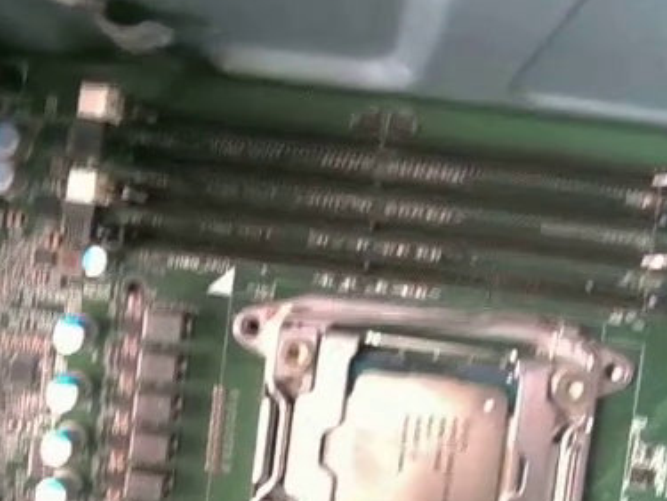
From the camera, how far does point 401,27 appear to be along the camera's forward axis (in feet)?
0.491

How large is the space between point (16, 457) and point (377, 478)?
0.097 m

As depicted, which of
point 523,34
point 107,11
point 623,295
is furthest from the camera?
point 623,295

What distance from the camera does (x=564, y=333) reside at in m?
0.180

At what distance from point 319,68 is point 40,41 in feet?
0.232

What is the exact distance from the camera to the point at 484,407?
6.88 inches

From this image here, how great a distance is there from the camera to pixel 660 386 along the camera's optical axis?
0.595ft

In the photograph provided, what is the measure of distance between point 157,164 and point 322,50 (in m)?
0.051

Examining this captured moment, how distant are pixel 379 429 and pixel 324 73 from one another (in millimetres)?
92

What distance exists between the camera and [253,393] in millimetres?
184

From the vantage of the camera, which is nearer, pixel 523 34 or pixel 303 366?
pixel 523 34

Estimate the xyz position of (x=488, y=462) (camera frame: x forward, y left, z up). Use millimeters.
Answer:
(174, -39, -54)

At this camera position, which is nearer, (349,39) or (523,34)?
(523,34)

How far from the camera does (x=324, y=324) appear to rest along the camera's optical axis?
0.181 metres

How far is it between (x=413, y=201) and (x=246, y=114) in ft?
0.162

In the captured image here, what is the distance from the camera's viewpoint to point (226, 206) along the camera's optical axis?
0.186 m

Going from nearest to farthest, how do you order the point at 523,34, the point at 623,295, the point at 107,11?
the point at 523,34 < the point at 107,11 < the point at 623,295

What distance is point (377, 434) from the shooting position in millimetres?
175

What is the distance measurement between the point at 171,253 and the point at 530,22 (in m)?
0.105

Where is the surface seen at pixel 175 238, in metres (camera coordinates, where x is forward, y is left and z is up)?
(0.186, 0.041, 0.003)

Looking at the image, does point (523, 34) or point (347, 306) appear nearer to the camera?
point (523, 34)

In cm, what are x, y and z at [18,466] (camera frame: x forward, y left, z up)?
(18.6, 8.5, -5.8)

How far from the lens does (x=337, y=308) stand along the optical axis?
0.183 metres
